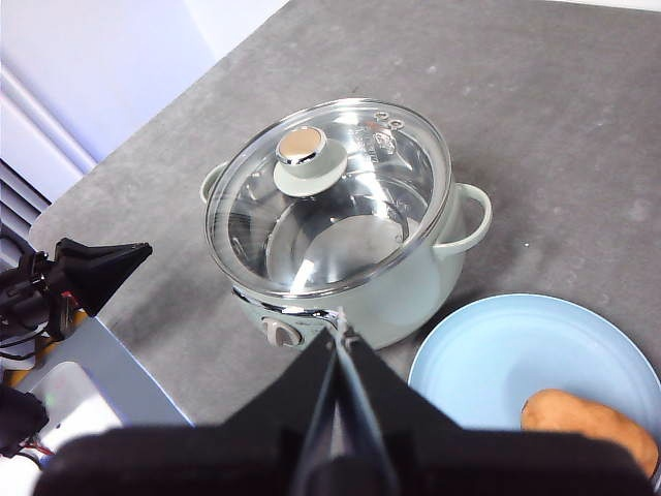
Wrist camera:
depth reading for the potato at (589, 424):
33.5 centimeters
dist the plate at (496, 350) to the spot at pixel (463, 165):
24.5 centimeters
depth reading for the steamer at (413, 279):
39.4 centimeters
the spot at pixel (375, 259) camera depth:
49.6 centimeters
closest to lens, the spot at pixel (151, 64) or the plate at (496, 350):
The plate at (496, 350)
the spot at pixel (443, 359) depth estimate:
44.1 centimeters
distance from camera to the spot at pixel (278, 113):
75.7 centimeters
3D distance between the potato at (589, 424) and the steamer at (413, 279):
16.4 centimeters
